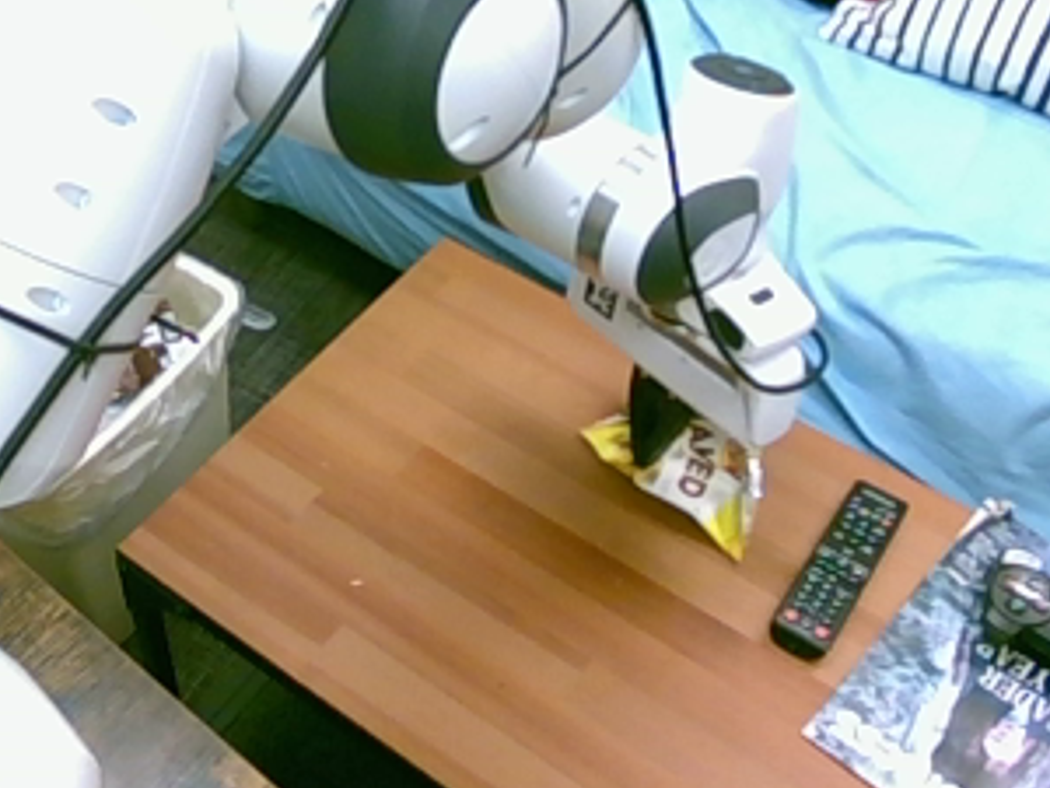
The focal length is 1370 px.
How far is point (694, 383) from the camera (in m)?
0.976
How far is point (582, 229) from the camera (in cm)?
84.0
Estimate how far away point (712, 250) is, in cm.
82.6
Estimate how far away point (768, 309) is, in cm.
91.1
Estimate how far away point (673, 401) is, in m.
1.013
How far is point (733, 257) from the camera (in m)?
0.850
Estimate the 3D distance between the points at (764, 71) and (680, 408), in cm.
26.8
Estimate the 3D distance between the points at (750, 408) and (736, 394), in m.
0.017
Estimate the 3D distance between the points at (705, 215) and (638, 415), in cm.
28.0
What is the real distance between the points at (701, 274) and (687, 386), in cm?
17.1
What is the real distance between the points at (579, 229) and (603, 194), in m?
0.027
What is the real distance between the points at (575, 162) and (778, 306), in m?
0.187
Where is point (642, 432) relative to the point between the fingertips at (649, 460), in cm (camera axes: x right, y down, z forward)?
-1.0, -2.4, -2.0
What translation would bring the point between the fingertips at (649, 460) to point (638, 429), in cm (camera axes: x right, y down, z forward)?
-1.2, -2.6, -1.7
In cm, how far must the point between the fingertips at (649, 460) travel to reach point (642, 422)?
4.1
